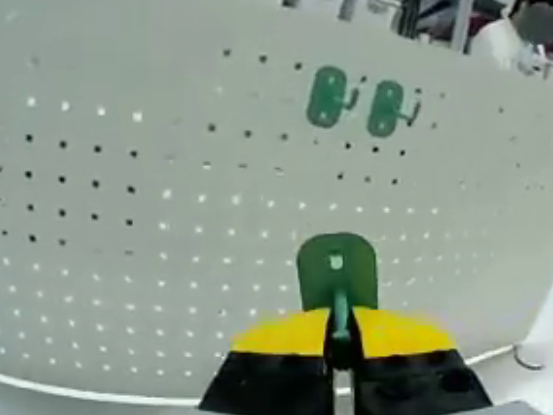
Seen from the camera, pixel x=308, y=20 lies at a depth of 10.2 in.
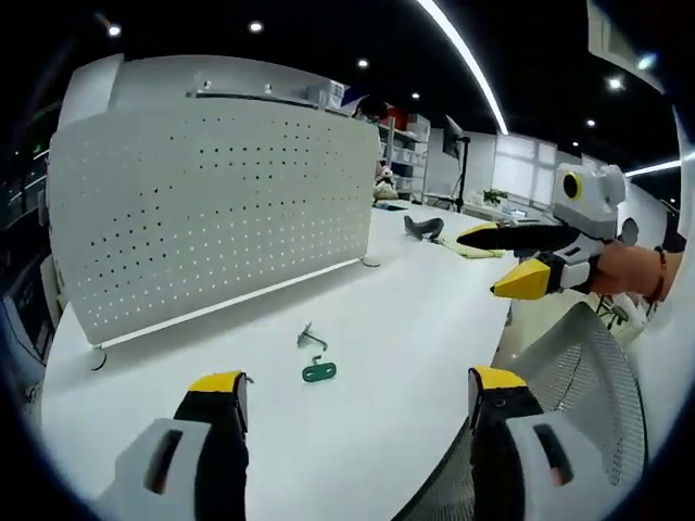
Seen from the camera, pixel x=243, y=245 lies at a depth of 15.0 in.
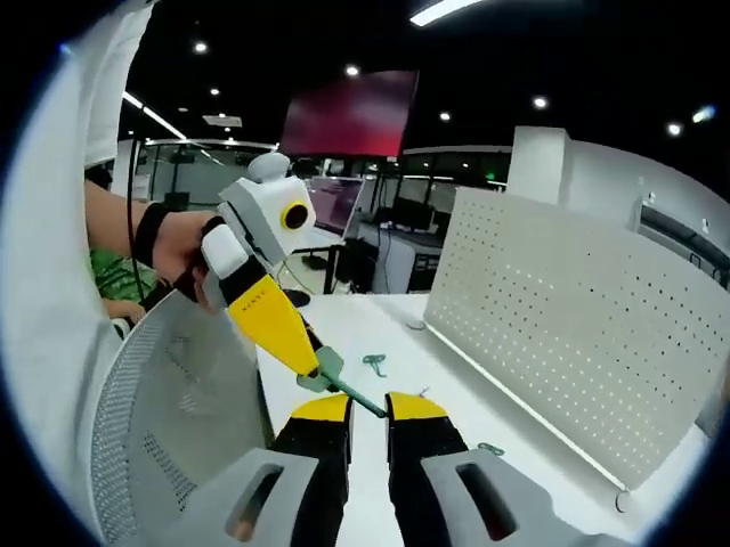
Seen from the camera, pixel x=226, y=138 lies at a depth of 181.6 in.
